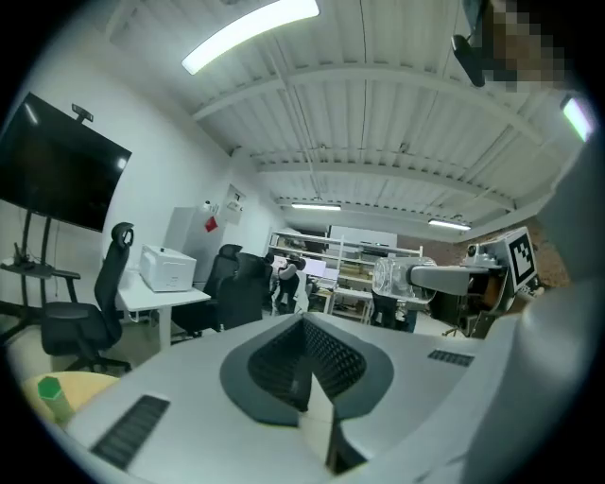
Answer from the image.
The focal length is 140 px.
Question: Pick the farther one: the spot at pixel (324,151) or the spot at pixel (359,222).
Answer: spot at pixel (359,222)

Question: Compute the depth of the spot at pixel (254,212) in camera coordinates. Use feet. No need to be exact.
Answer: 15

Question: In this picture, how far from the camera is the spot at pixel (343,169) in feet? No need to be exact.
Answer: 11

